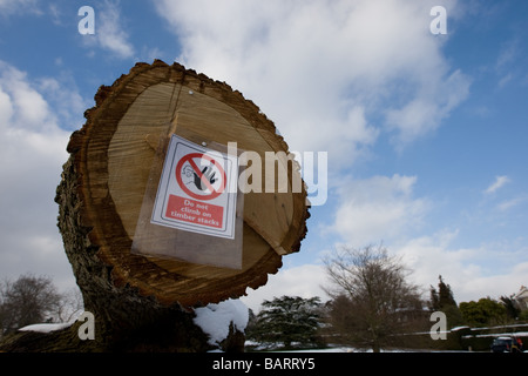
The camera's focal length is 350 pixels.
Please tell me the depth of the surface at 151,158 as seen from the camera. I need it in mm.
Answer: Roughly 1060 mm.
Length of the straight line joining the surface at 151,158 and the warning sign located at 197,189, in mm?
Answer: They're about 175 mm apart.
How much distance lies between the surface at 96,200 and the surface at 227,247, point to point, in mm?
Answer: Close to 388 mm.
From the camera, how far is the warning sign located at 197,189, in mm?
Answer: It's about 1032 mm away.
At what distance from the camera does the surface at 227,247 appear, in mm?
Answer: Close to 1041 mm.
Camera distance of the surface at 96,200, in mm?
Answer: It's 975 mm away.
What's the range from the camera to the surface at 127,236, in mm?
Answer: The camera is 963 mm from the surface at 127,236.
